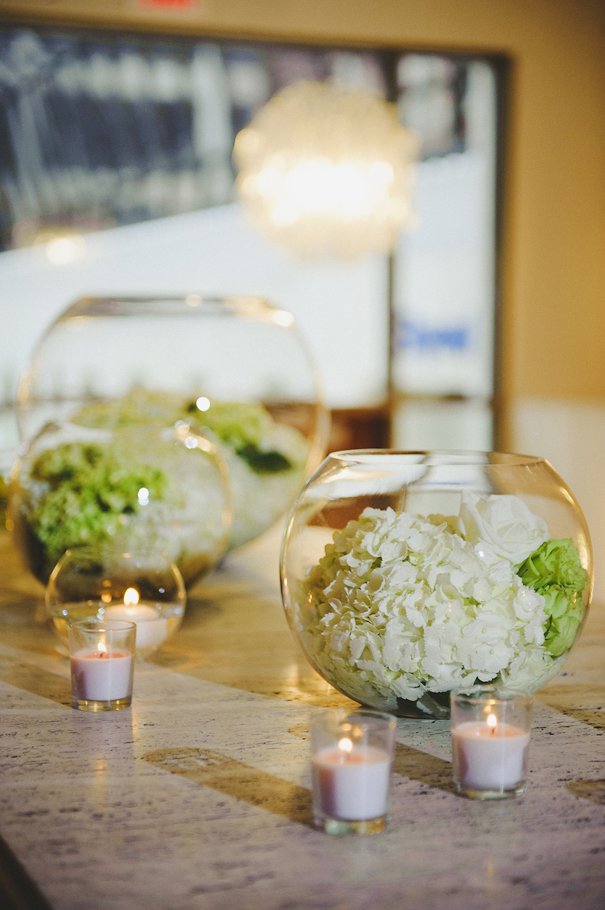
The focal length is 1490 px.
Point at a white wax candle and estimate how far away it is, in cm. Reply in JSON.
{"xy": [352, 783], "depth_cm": 89.5}
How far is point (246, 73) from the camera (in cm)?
463.5
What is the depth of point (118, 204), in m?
4.731
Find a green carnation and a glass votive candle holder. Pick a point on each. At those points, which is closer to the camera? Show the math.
Green carnation: at (558, 590), depth ≈ 102.6 cm
Glass votive candle holder: at (352, 771), depth ≈ 89.0 cm
Depths: 89.0 < 102.6
Closer: glass votive candle holder
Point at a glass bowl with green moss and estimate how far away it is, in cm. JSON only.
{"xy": [190, 387], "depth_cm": 165.4}
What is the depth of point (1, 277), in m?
4.572
